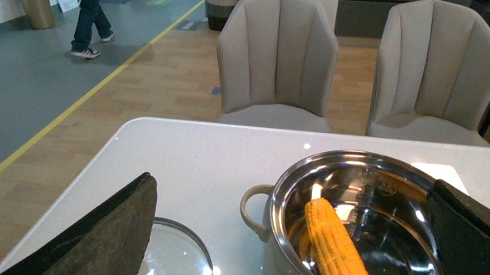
**Question:** Please estimate how far the corn seen at (341, 267) lies ahead of the gripper tips along its pointing axis. Give it in millimeters. A rough figure will do.
**Answer:** Estimated 156 millimetres.

**Question:** L/R offset to the pot seen at (378, 192) from the tips? Give it in millimeters. A rough figure will do.
**Answer:** From here, 158 millimetres to the right.

**Question:** how far left-right is the corn seen at (341, 267) relative to the hand
Give it in millimeters. A rough figure will do.
**Answer:** 81 millimetres to the right, approximately.

**Question:** Along the approach direction, how far is the pot seen at (378, 192) past the fingertips? Give it in millimeters. A rough figure will do.
**Answer:** The pot seen at (378, 192) is 273 millimetres ahead.

**Question:** In the camera's picture, would you move the gripper up or down to point at the pot seen at (378, 192)?
**Answer:** Looks like down.

